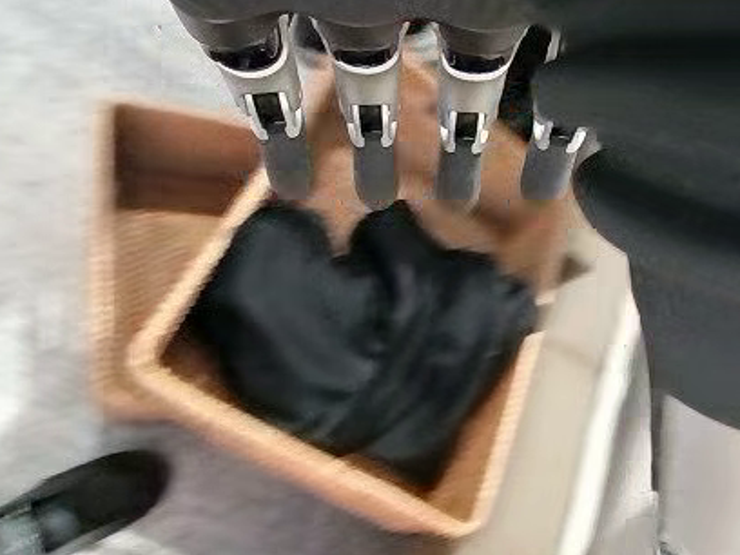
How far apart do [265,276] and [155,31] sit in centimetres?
44.5

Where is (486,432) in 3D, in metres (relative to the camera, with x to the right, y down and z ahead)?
(0.105, 0.136, 0.484)

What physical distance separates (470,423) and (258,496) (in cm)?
25.7

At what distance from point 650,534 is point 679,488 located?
413 mm

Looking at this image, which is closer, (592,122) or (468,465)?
(592,122)

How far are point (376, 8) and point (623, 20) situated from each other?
42 millimetres

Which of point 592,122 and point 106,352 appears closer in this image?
point 592,122

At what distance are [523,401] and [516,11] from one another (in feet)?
1.502

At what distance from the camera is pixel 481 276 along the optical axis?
53.1 cm

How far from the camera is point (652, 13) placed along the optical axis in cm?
5.2

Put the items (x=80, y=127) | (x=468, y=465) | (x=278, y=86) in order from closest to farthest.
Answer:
(x=278, y=86), (x=468, y=465), (x=80, y=127)

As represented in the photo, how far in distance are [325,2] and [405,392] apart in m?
0.419

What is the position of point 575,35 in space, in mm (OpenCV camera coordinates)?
(23, -26, 62)

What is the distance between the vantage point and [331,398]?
0.468 meters

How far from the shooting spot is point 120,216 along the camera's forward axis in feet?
2.019

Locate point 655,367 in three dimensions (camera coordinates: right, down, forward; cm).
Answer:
(3.6, 1.1, 6.8)

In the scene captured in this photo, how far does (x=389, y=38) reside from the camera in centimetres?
13.2

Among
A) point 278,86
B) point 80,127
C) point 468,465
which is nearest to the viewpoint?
point 278,86

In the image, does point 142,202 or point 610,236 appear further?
point 142,202

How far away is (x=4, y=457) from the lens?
1.769 feet

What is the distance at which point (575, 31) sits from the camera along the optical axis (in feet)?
0.202

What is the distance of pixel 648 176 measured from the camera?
0.061 m

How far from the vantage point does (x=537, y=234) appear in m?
0.611
